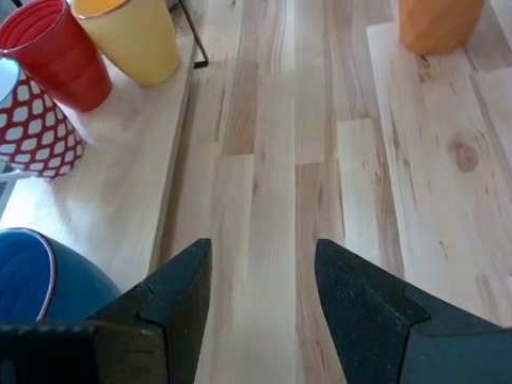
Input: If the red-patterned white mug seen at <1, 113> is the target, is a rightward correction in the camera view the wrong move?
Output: yes
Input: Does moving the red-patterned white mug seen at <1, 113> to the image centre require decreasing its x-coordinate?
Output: no
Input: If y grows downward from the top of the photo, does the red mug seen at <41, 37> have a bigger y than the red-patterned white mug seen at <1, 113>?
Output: no
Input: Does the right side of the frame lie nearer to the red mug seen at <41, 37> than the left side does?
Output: no
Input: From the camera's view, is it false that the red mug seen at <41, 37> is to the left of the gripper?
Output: no
